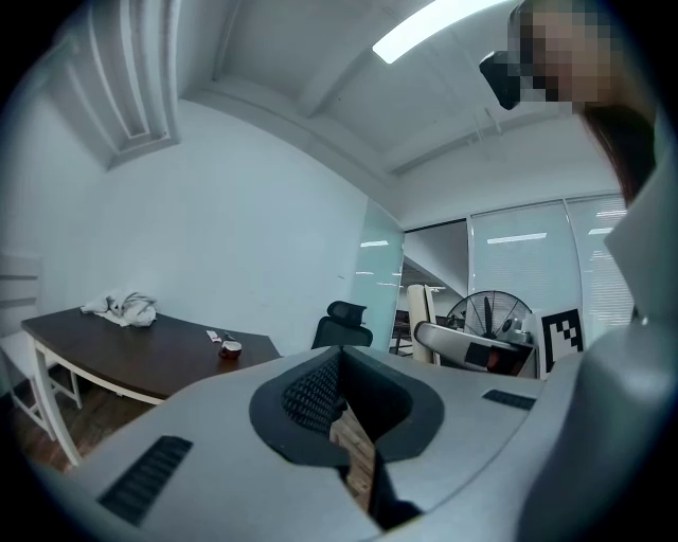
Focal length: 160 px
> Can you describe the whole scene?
This is a fisheye view of a room with white walls, a wooden floor and a bright ceiling light. A table with a dark top holds a crumpled pale cloth and a few small items, with a white chair to its left and a black office chair near a glass partition. A large fan stands on the right, and a person with a blurred face leans in at the upper right.
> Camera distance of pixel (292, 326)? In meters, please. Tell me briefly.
It's roughly 1.46 metres from the lens.
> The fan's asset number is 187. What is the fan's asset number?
It's 187.
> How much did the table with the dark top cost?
I can't tell what the table cost from this photo.
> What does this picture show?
It shows a wide-angle view of an office-like room, with a grey device in the foreground and some furniture behind it.
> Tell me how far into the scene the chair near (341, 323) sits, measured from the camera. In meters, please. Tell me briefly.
Maybe 1.36 metres.
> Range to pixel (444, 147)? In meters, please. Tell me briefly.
Maybe 2.28 metres.
